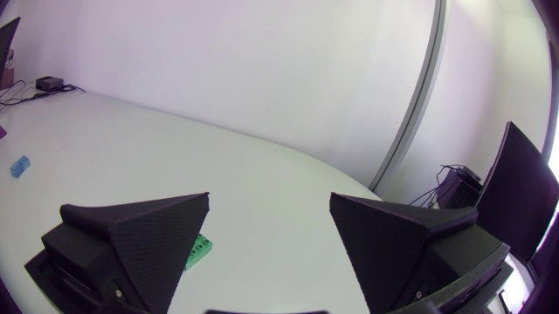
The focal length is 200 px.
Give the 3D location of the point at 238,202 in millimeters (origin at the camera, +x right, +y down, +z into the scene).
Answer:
(-73, 122, 419)

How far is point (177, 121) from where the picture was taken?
27.78 inches

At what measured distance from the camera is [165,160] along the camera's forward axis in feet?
1.502

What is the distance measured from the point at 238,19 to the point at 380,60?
61.2cm

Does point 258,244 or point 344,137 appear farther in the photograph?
point 344,137

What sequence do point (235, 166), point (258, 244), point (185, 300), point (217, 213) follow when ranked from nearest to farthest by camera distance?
1. point (185, 300)
2. point (258, 244)
3. point (217, 213)
4. point (235, 166)

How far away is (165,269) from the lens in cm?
6.2

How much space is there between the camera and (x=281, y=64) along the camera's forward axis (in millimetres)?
715

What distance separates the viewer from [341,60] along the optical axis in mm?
717

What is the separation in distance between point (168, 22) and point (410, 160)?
138.6cm

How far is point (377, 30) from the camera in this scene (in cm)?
66.0

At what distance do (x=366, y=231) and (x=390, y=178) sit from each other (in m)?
0.697

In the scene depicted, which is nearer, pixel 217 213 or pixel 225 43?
pixel 217 213

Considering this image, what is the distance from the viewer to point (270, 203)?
1.476 feet

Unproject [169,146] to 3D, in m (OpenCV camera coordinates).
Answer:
(-0.301, -0.002, 0.525)

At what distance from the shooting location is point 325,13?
0.634 meters

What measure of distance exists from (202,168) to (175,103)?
415 mm

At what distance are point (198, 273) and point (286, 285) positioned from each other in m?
0.139

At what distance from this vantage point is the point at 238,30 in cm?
65.0

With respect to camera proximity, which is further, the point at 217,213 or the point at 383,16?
the point at 383,16

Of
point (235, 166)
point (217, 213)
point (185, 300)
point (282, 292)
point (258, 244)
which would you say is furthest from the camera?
point (235, 166)

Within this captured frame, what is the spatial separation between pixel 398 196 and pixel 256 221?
1.070 m

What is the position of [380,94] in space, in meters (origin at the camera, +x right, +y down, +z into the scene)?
(0.487, -0.235, 0.780)
